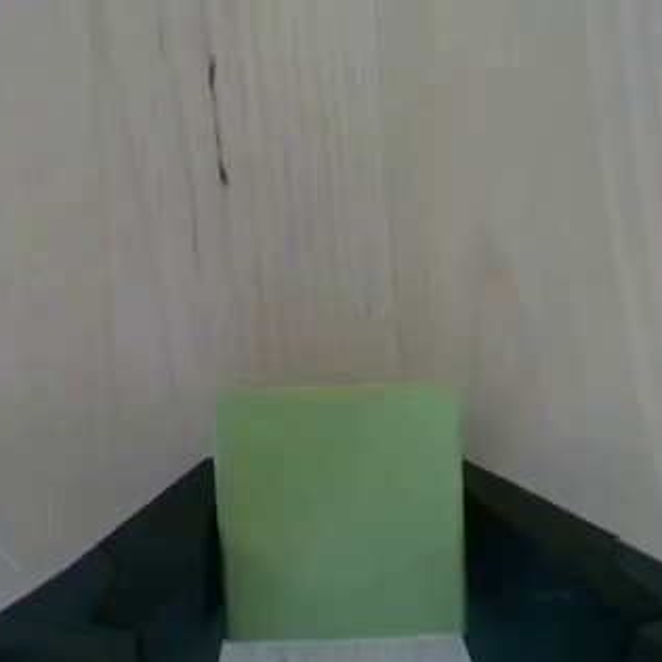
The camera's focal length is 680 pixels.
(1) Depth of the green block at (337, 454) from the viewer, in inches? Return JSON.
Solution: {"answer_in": 3.1}
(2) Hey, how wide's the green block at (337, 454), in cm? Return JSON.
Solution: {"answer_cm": 2.9}
